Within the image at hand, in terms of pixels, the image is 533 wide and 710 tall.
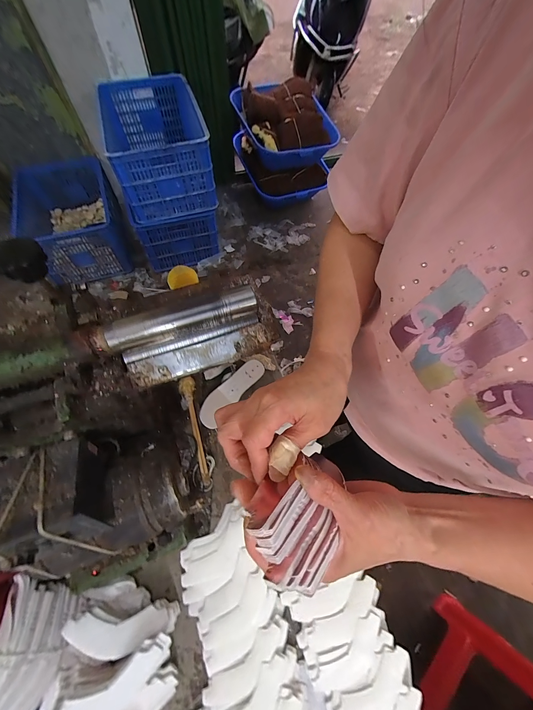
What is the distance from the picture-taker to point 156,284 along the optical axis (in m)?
1.499

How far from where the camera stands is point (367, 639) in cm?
37.0

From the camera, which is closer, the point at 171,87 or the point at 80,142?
the point at 171,87

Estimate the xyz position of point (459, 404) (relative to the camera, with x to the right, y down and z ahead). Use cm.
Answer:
(13.4, 3.4, 18.9)

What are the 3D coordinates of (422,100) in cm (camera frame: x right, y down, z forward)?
(10.6, -17.2, 18.4)

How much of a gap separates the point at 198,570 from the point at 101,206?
1.895m

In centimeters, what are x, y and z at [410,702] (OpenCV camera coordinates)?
(18.2, 43.8, 34.2)

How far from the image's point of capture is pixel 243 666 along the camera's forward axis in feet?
1.182

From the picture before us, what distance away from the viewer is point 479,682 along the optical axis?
3.023 ft

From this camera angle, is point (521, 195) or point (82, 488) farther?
point (82, 488)

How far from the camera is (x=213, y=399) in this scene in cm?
50.1

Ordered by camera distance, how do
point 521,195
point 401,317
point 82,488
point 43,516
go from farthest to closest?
1. point 82,488
2. point 43,516
3. point 401,317
4. point 521,195

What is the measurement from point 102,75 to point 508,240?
177.7 cm

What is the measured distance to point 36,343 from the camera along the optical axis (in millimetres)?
324

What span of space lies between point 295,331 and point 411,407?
3.873 ft

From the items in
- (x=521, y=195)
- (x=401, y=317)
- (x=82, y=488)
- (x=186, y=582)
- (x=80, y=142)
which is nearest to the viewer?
(x=521, y=195)

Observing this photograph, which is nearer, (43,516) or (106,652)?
(43,516)

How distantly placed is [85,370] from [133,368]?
0.046m

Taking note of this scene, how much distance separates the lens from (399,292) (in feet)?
0.680

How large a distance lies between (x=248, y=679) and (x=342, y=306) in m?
0.489

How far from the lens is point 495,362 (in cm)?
16.6

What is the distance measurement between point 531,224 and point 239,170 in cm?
229.1

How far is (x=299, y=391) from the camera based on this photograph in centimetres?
21.1
